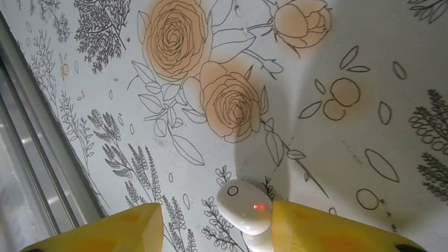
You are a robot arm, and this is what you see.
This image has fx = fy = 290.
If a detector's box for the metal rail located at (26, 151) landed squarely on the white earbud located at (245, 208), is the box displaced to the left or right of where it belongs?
Right
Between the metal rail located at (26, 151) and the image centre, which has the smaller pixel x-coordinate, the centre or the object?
The object
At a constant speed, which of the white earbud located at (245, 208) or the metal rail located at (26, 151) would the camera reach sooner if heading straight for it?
The white earbud
